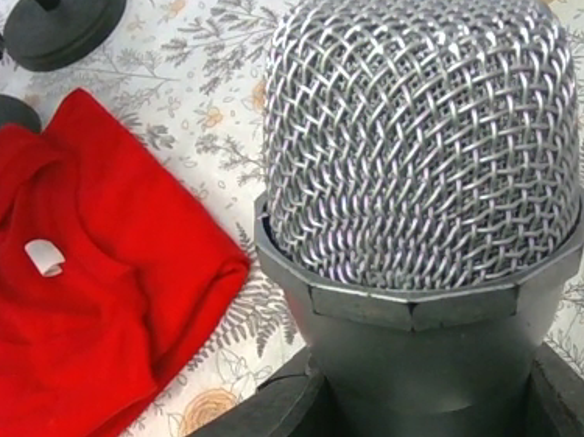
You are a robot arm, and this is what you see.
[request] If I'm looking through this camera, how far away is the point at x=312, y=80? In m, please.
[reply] around 0.087 meters
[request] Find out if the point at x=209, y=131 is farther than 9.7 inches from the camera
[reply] yes
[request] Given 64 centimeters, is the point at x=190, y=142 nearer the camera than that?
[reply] yes
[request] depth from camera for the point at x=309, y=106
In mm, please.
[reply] around 88 millimeters
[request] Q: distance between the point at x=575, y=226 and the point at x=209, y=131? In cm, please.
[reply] around 42.9 centimeters
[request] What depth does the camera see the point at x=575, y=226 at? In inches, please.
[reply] around 3.6 inches
